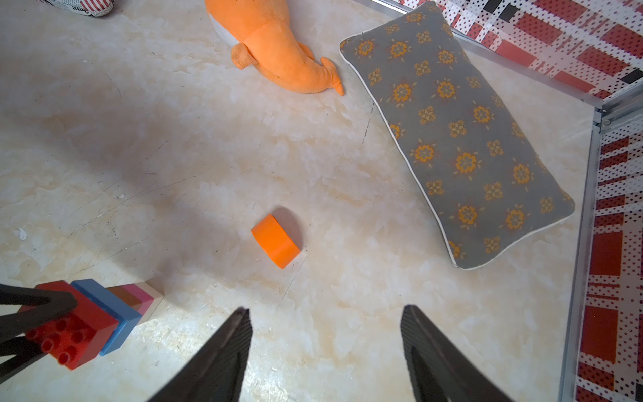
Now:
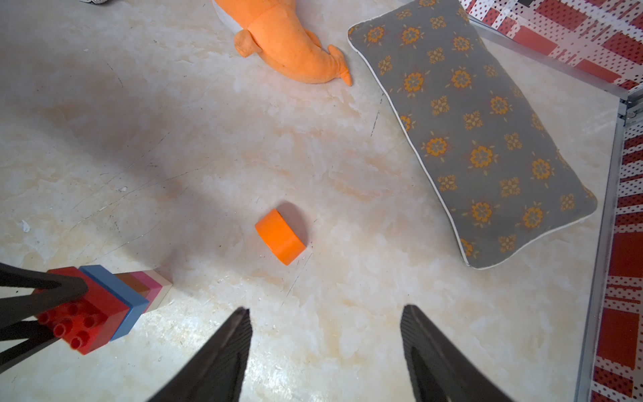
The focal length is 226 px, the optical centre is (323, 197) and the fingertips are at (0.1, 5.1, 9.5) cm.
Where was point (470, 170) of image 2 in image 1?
[455, 175]
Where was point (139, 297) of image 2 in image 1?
[130, 310]
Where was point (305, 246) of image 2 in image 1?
[300, 250]
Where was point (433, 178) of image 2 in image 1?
[421, 183]
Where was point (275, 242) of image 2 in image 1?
[270, 246]
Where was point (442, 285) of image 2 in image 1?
[432, 285]
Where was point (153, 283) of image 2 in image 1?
[145, 295]
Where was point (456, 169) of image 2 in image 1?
[443, 174]
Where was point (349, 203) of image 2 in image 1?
[342, 208]
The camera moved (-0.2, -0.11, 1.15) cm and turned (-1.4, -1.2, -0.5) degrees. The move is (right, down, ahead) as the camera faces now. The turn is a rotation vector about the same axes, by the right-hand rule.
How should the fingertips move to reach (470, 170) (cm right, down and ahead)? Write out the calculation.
Match in image 1: (455, 175)
Lens distortion: small
With the camera's turn undone = (455, 175) rotated by (1.4, 1.2, 0.5) degrees = (462, 170)
Disparity in x = 462 - 470 = -8 px, too small to triangulate
Estimated depth ≈ 27.6 cm
Right of the camera ≈ 17.9 cm
Down from the camera ≈ -3.1 cm
Offset = (right, down, depth) - fingertips = (17.9, -3.1, 27.6) - (0.1, 5.1, 9.5) = (17.8, -8.2, 18.1) cm
Between the fingers? no
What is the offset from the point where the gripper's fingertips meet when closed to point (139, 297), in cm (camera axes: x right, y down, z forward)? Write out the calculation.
Match in image 1: (130, 310)
Lens distortion: small
With the camera's turn undone = (130, 310) rotated by (1.4, 1.2, 0.5) degrees = (139, 300)
Disparity in y = 300 - 297 = 3 px, too small to triangulate
Estimated depth ≈ 21.2 cm
Right of the camera ≈ -17.4 cm
Down from the camera ≈ 8.8 cm
Offset = (right, down, depth) - fingertips = (-17.4, 8.8, 21.2) - (0.1, 5.1, 9.5) = (-17.5, 3.7, 11.7) cm
Between the fingers? no
